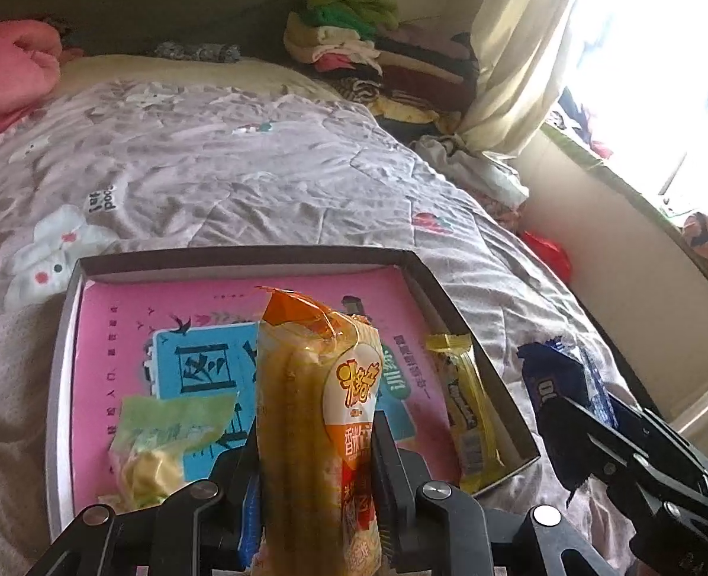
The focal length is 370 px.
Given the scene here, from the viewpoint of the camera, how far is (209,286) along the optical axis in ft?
0.91

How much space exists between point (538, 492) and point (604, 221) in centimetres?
158.6

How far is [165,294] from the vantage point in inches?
10.14

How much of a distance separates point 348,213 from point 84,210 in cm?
31.0

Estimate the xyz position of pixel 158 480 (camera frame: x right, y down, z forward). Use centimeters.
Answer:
(-9.2, 9.0, 13.8)

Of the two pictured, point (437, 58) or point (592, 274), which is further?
point (437, 58)

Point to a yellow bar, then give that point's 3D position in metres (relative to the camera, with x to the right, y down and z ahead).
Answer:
[468, 418], at (0.079, 0.086, 0.229)

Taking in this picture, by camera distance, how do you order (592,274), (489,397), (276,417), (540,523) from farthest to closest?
(592,274), (489,397), (276,417), (540,523)

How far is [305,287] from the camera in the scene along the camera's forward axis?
313 mm

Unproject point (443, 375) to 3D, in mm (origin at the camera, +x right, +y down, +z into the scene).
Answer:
(64, 61, 250)

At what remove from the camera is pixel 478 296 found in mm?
391

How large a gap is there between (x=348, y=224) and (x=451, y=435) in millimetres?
277

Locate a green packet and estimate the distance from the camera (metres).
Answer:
(160, 442), 0.158 metres

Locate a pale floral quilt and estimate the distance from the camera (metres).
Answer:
(226, 157), 0.496 metres

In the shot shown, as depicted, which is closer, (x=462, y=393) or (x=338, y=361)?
(x=338, y=361)

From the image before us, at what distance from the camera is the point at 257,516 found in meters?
0.08

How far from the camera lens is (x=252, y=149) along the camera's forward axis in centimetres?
54.8

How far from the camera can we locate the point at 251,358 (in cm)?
24.3

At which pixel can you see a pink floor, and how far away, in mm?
(190, 300), 263 mm

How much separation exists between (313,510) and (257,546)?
0.02 meters

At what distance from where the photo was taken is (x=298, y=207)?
0.43 m

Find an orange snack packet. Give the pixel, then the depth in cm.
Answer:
[317, 425], 8.5 cm
